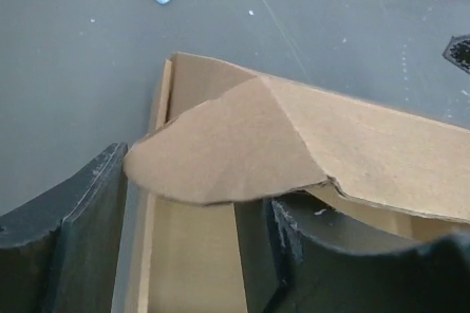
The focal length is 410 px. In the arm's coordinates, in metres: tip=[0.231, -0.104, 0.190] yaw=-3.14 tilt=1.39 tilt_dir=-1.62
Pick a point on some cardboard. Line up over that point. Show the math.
Cardboard: pixel (239, 133)
Going straight down, the gripper lands at: (178, 153)
Error right in the picture ≈ 0.007 m
Error up in the picture ≈ -0.009 m, ignoring height (the point only appears above the landing spot because of the viewpoint)
Picture right, in the arm's axes = (cos(yaw), sin(yaw)) = (cos(-3.14), sin(-3.14)) = (-1.000, -0.002)
Picture up, in the arm's axes = (-sin(yaw), cos(yaw)) = (0.002, -1.000)
Move = error right × picture right + error up × picture up = 0.007 × (-1.000, -0.002) + (-0.009) × (0.002, -1.000) = (-0.007, 0.009) m
Goal = tip + move = (0.231, -0.104) + (-0.007, 0.009) = (0.224, -0.095) m
Distance to move = √((-0.007)² + 0.009²) = 0.011 m
Already lined up (within 0.02 m)? 0.011 < 0.02, so yes
